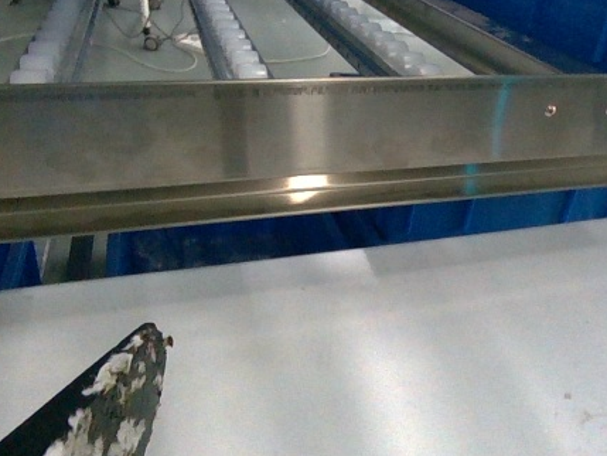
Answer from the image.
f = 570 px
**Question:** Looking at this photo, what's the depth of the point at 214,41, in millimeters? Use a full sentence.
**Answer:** The point at 214,41 appears at a camera distance of 555 millimeters.

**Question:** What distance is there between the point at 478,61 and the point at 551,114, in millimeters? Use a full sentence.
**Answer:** The vector from the point at 478,61 to the point at 551,114 has a length of 135 millimeters.

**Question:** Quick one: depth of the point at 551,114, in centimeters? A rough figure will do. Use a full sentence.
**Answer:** The point at 551,114 has a depth from the camera of 40 centimeters.

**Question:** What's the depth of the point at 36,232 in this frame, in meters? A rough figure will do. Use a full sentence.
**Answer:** Along the camera's viewing axis, the point at 36,232 is 0.36 meters out.

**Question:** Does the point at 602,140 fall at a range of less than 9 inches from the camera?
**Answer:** no

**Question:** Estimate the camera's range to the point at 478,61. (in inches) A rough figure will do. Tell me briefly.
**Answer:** The point at 478,61 sits 20 inches from the camera.

